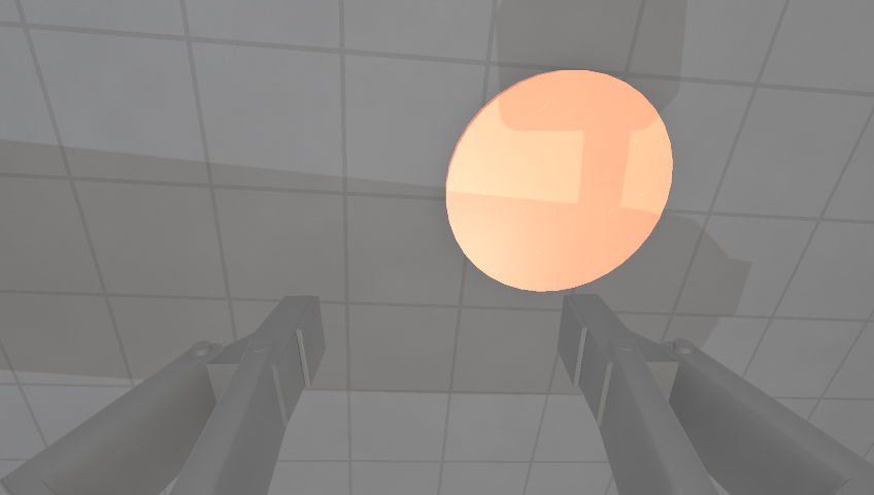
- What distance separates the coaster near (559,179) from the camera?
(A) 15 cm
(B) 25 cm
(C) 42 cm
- A
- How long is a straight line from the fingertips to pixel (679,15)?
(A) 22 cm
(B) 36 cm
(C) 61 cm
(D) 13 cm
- D
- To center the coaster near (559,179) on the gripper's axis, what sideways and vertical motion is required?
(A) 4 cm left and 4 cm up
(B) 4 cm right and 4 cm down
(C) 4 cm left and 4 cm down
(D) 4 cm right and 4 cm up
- D
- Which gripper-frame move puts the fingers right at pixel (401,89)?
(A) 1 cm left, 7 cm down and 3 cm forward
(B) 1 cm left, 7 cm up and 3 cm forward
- B
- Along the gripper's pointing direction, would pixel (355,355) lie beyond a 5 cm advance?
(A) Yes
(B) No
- B
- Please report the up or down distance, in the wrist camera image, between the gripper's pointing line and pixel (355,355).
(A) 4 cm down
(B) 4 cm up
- A
